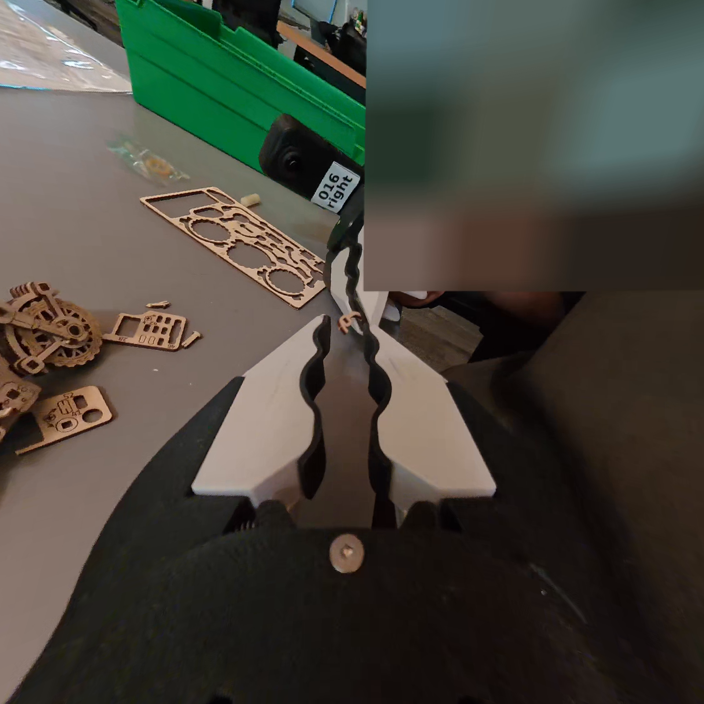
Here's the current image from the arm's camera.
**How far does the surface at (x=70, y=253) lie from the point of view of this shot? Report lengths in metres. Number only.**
0.193

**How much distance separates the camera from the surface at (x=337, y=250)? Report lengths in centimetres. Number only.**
25.9

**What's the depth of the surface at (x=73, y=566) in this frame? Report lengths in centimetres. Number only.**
10.9

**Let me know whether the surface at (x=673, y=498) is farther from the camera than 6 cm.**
yes

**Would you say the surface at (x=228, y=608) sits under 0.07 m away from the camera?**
yes

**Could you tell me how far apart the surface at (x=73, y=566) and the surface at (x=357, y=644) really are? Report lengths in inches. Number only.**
5.1

